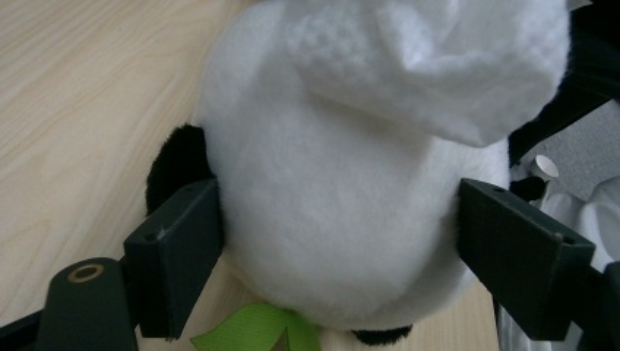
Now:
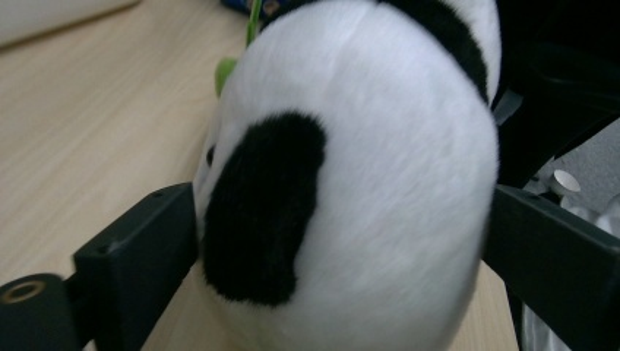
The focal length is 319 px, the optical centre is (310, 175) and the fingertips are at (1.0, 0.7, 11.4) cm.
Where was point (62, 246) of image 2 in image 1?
out of view
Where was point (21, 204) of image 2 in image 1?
out of view
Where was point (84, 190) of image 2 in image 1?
[20, 149]
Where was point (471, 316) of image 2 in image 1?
[453, 311]
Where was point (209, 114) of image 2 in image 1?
[179, 72]
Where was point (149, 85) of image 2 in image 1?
[109, 33]
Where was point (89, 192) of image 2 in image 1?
[28, 152]
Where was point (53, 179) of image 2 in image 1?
out of view
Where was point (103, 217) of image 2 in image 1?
[43, 180]
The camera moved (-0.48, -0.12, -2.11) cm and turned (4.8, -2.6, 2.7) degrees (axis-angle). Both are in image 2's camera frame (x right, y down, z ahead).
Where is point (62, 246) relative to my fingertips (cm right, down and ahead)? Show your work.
Same point in image 1: out of view, so can't triangulate
Estimated depth ≈ 16.1 cm
Right of the camera ≈ -12.7 cm
Down from the camera ≈ 3.6 cm
From the fingertips = (right, down, depth) - fingertips = (-12.7, 3.6, 16.1) - (1.0, 0.7, 11.4) = (-13.7, 2.9, 4.7) cm
Between the fingers? no
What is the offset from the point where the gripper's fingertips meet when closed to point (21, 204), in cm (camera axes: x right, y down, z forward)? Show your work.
Same point in image 1: out of view, so can't triangulate
Estimated depth ≈ 16.9 cm
Right of the camera ≈ -15.5 cm
Down from the camera ≈ 1.5 cm
From the fingertips = (right, down, depth) - fingertips = (-15.5, 1.5, 16.9) - (1.0, 0.7, 11.4) = (-16.5, 0.8, 5.5) cm
Between the fingers? no
